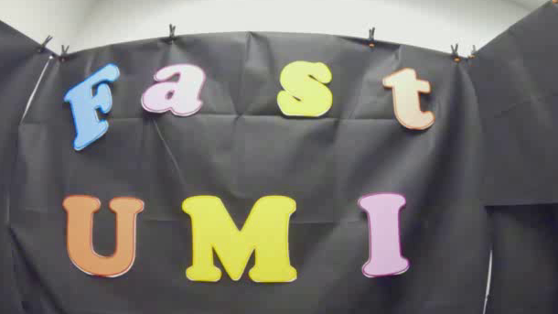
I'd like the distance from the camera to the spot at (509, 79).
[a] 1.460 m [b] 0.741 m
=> b
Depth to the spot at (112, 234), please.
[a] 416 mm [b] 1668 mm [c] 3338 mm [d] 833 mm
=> d
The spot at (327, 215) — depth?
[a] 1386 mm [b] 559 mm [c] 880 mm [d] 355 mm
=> c
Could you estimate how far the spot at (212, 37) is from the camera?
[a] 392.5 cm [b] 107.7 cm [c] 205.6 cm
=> b
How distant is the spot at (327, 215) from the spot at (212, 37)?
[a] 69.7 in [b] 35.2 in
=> b
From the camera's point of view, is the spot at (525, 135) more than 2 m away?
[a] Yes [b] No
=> b
